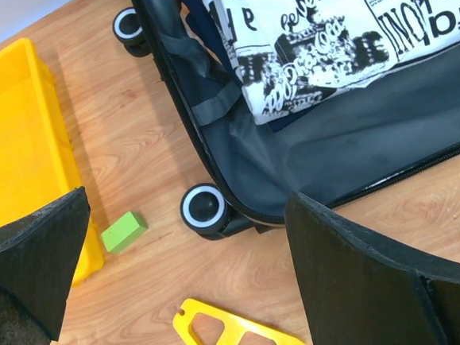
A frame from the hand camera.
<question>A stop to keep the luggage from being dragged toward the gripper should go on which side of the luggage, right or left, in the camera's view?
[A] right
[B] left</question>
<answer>[B]</answer>
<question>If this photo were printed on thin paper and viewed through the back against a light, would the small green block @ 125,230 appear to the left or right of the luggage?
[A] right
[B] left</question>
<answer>[A]</answer>
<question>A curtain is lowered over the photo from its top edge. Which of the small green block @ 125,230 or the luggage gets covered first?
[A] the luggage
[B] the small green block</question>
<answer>[A]</answer>
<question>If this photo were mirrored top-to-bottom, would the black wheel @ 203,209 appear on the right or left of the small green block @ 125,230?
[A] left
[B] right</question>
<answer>[B]</answer>
